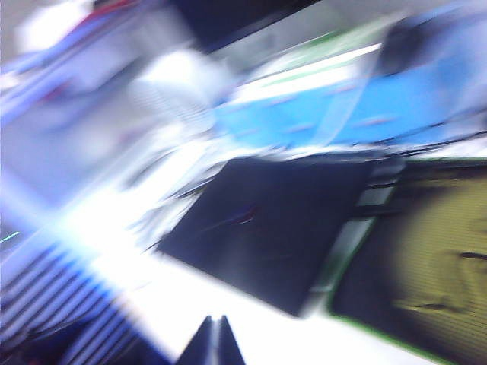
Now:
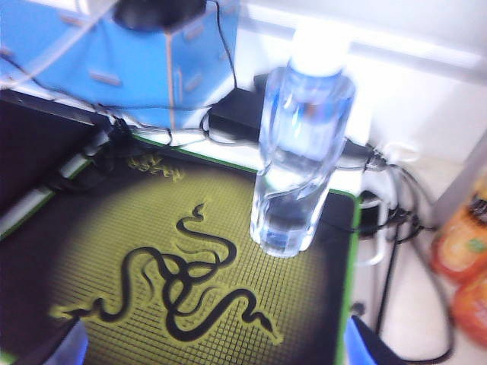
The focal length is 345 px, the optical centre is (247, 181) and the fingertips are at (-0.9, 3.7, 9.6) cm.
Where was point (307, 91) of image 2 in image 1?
out of view
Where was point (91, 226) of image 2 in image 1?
[406, 239]
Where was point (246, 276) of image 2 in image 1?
out of view
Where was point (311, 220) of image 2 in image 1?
out of view
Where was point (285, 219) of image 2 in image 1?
out of view
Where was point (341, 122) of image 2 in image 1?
out of view
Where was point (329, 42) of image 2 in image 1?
out of view
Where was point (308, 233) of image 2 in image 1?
out of view
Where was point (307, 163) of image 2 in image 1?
out of view
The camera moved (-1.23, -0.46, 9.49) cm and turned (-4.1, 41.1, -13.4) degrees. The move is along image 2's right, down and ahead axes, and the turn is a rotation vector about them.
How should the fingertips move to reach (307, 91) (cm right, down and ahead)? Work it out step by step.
Match in image 1: out of view, so can't triangulate
Depth by eye ≈ 20.6 cm
Right of the camera = (x − centre x) × depth / focal length = (307 − 247) × 20.6 / 345 = 3.6 cm
Down from the camera = (y − centre y) × depth / focal length = (91 − 181) × 20.6 / 345 = -5.4 cm
Offset = (right, down, depth) − fingertips = (3.6, -5.4, 20.6) − (-0.9, 3.7, 9.6) = (4.5, -9.1, 11.0) cm
Is that point where the fingertips would close? no
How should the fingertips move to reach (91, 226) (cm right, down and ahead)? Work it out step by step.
Match in image 1: (406, 239)
Lens distortion: too large to triangulate
Depth by eye ≈ 30.3 cm
Right of the camera = (x − centre x) × depth / focal length = (91 − 247) × 30.3 / 345 = -13.7 cm
Down from the camera = (y − centre y) × depth / focal length = (226 − 181) × 30.3 / 345 = 4.0 cm
Offset = (right, down, depth) − fingertips = (-13.7, 4.0, 30.3) − (-0.9, 3.7, 9.6) = (-12.8, 0.3, 20.7) cm
Is that point where the fingertips would close? no
